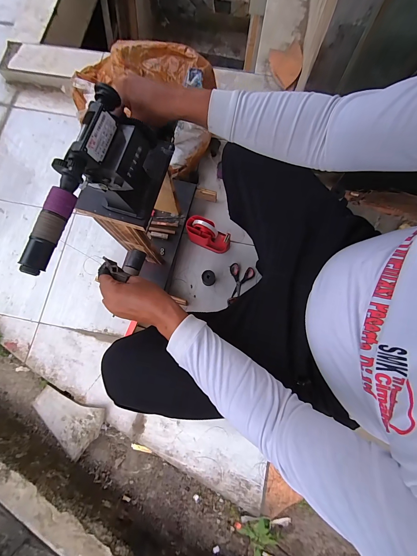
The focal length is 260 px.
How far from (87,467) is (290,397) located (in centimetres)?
75.1

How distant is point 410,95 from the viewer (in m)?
0.29

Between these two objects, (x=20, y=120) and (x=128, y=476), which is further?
(x=20, y=120)

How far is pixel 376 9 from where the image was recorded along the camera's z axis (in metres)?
0.55

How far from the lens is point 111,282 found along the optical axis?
44.1 cm

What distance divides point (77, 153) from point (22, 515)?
848 millimetres

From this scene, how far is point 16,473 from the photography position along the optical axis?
661 mm

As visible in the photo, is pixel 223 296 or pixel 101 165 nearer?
pixel 101 165

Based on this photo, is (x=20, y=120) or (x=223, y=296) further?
(x=20, y=120)

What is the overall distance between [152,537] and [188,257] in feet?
2.65

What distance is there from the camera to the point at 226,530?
0.75 metres

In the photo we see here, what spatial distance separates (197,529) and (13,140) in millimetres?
1496

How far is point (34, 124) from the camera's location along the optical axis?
1025 mm

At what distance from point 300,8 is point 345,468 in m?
1.57

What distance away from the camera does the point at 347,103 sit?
360mm

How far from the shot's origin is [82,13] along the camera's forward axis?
125.0cm

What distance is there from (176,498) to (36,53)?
1.68 metres

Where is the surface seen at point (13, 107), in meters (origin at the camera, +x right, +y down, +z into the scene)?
(-0.788, -0.690, 1.043)

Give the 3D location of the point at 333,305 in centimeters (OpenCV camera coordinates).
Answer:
(20.1, 4.4, 41.6)

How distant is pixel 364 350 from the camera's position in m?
0.33

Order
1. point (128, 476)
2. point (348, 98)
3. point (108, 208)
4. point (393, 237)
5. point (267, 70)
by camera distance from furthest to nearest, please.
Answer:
point (267, 70), point (128, 476), point (108, 208), point (393, 237), point (348, 98)

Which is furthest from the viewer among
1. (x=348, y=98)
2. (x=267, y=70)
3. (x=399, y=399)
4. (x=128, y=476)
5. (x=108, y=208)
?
(x=267, y=70)

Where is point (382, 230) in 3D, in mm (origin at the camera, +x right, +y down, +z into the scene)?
(613, -169, 910)
